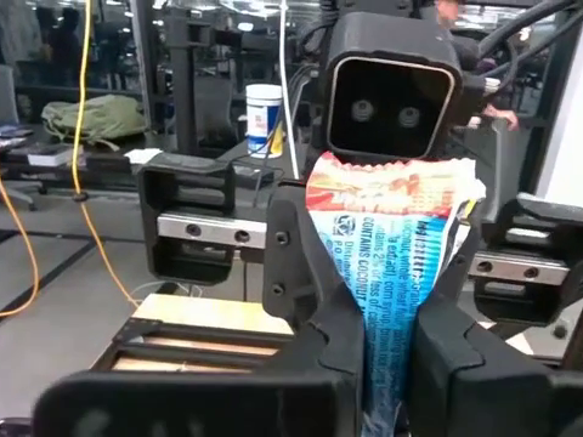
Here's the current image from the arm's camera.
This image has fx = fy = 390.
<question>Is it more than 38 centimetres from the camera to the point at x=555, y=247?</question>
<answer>no</answer>
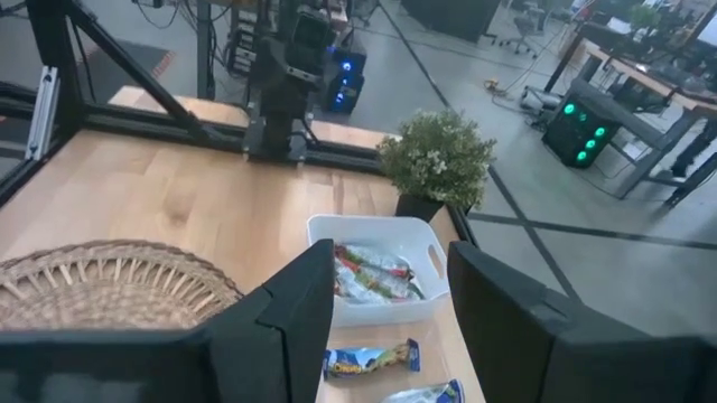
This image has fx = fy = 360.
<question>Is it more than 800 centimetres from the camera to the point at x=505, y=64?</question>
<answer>no</answer>
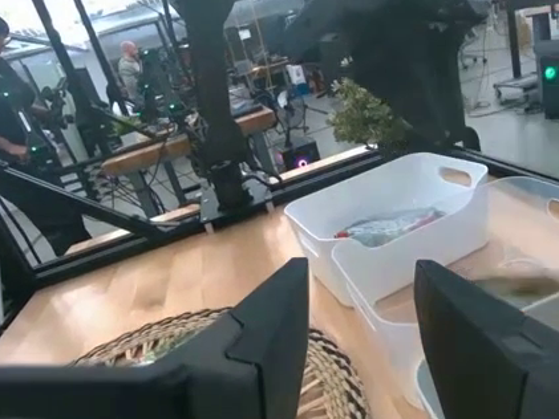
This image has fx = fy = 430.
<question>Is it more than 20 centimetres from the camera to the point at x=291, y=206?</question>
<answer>yes</answer>
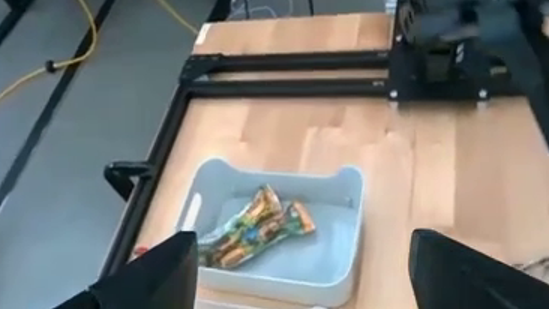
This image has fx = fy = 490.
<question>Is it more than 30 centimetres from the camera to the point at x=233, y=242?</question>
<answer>yes</answer>
